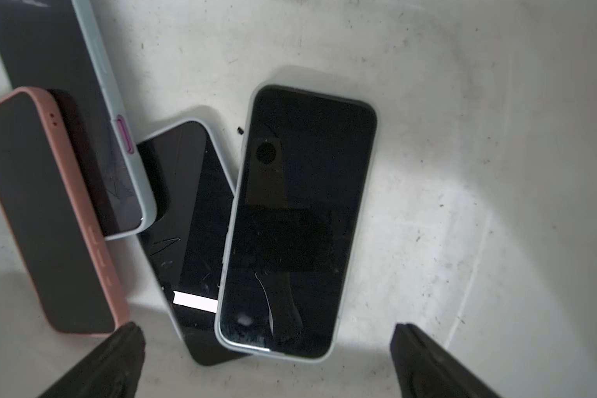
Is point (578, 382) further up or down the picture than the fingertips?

down

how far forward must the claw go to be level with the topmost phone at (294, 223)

6.4 cm

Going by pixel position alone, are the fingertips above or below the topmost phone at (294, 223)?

below

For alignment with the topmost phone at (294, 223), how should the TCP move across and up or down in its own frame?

1.5 cm right and 0.1 cm up

